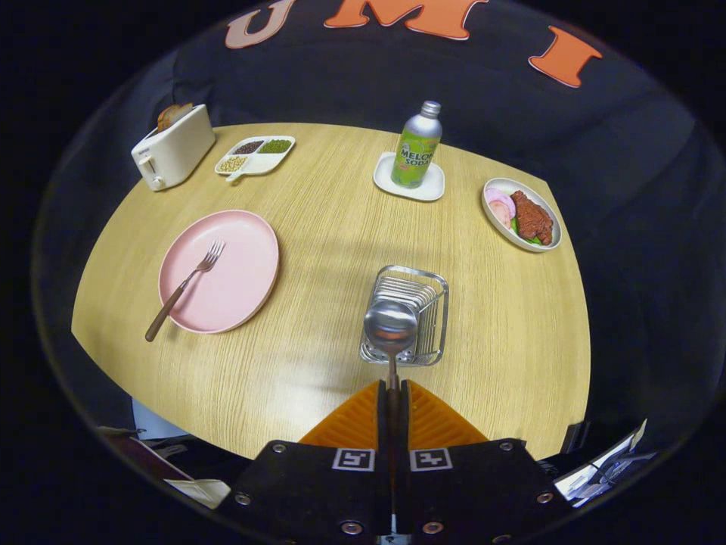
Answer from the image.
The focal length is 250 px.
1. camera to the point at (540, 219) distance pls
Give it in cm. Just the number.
39.3
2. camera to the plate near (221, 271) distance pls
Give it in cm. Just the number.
32.1
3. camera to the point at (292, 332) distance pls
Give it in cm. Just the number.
29.6
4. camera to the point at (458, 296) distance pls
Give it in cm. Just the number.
33.5
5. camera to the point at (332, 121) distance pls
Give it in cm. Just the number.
61.8
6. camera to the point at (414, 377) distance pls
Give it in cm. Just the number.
27.6
